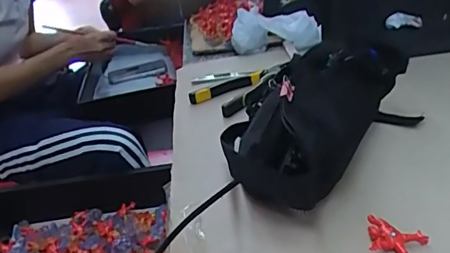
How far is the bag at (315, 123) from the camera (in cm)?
54.4
